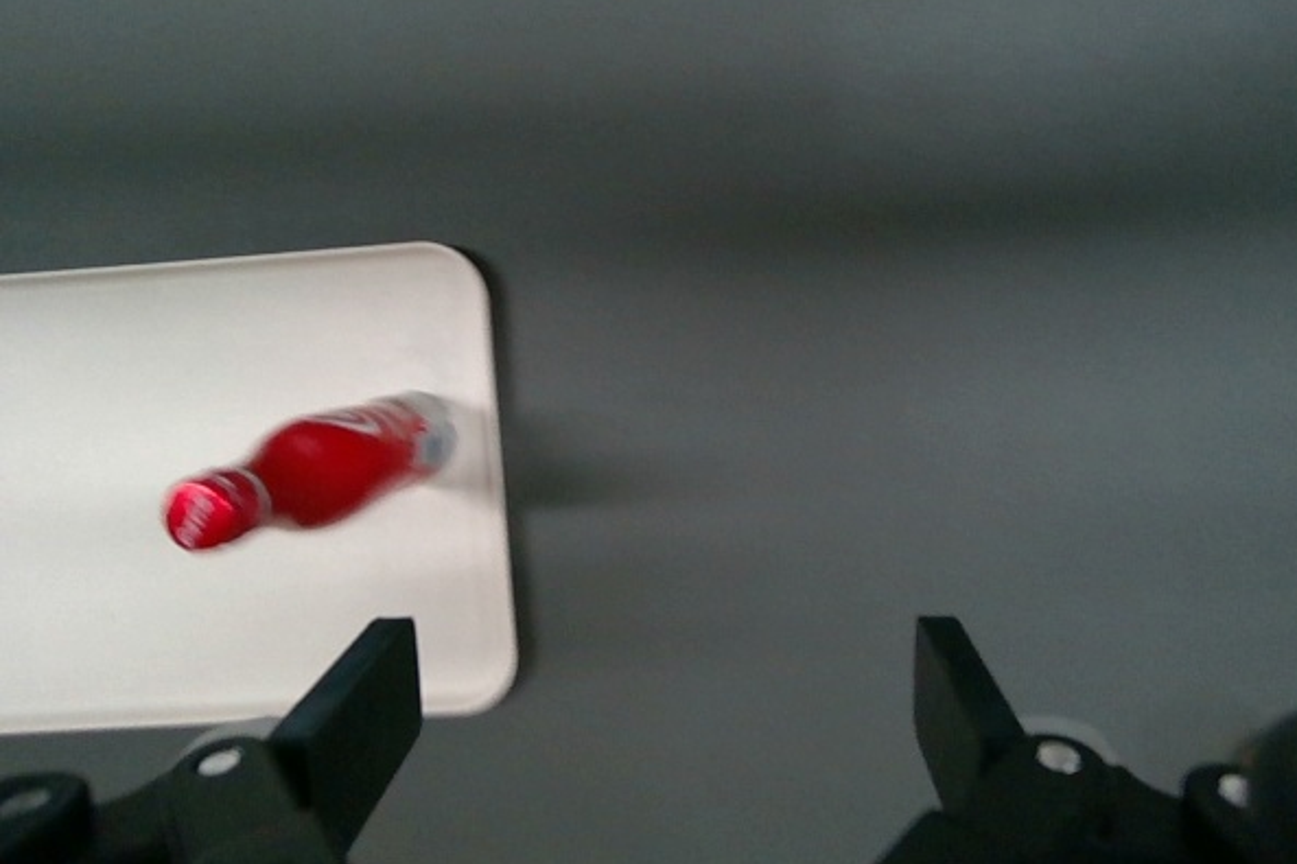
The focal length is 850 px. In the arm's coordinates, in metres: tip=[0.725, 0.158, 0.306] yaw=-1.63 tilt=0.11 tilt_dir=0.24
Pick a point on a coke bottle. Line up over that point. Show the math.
Coke bottle: at (322, 464)
Going straight down, the gripper lands at: (715, 427)
Error right in the picture ≈ -0.152 m
Error up in the picture ≈ 0.005 m, ignoring height (the point only appears below the landing spot because of the viewpoint)
Picture right, in the arm's axes = (cos(yaw), sin(yaw)) = (cos(-1.63), sin(-1.63)) = (-0.059, -0.998)
Picture up, in the arm's axes = (-sin(yaw), cos(yaw)) = (0.998, -0.059)
Move = error right × picture right + error up × picture up = -0.152 × (-0.059, -0.998) + 0.005 × (0.998, -0.059) = (0.014, 0.151) m
New position = tip + move = (0.725, 0.158) + (0.014, 0.151) = (0.739, 0.309) m
Distance to move = √(0.014² + 0.151²) = 0.152 m
Lined up already (within 0.02 m)? 0.152 ≥ 0.02, so no
